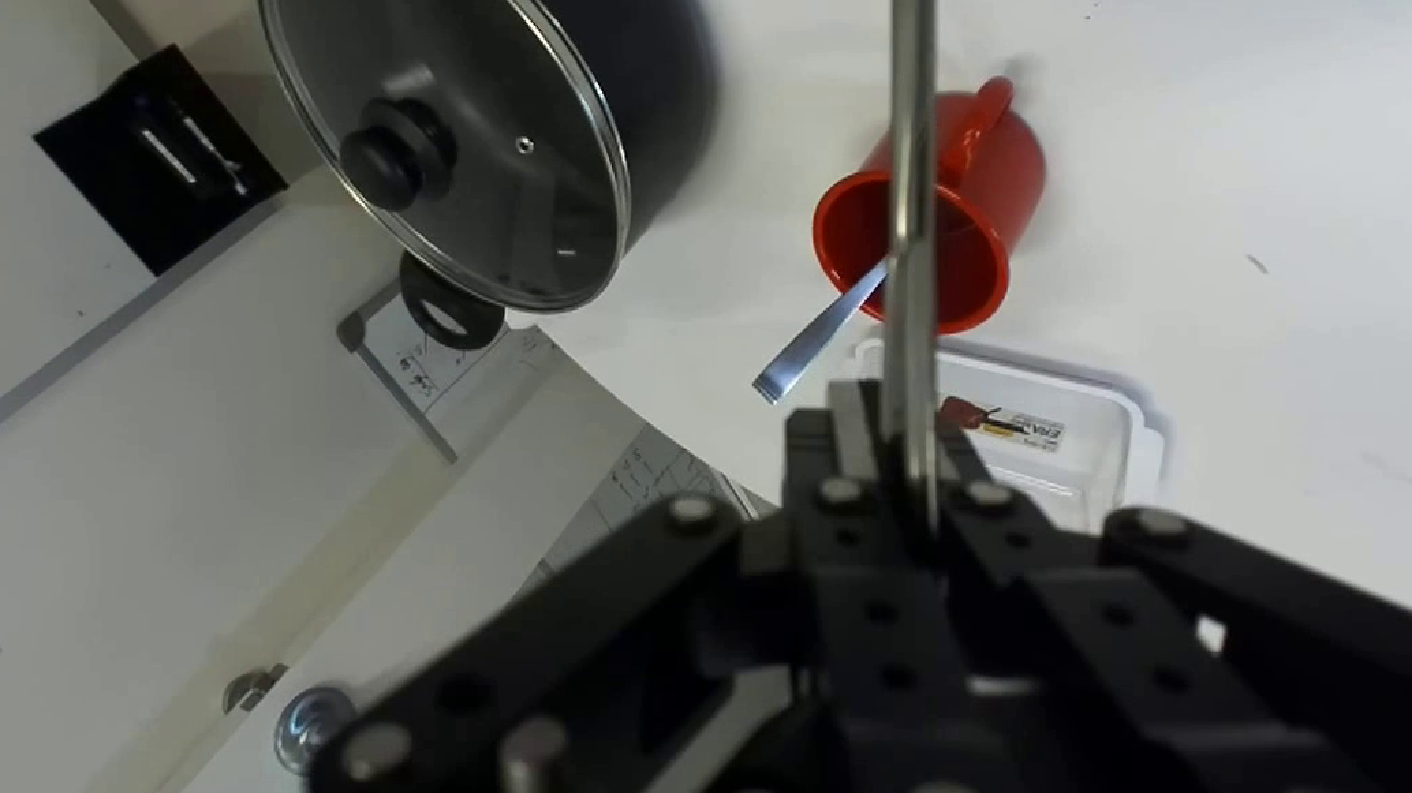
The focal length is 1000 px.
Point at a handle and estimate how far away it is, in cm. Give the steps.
Location: (459, 317)
Edges: (400, 284), (494, 338)
Span in the image = sqrt((494 - 400)^2 + (338 - 284)^2) = 108 px
Actual span: about 7.1 cm
Distance from the camera = focal length * actual span / span in the image = 1000 * 7.1 / 108 = 65.7 cm
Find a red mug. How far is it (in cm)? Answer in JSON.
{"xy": [986, 146], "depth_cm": 43.3}
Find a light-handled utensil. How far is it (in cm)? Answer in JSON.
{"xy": [792, 361], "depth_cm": 48.3}
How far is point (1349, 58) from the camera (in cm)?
37.4
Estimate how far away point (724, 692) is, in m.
0.123
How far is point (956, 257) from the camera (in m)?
0.476
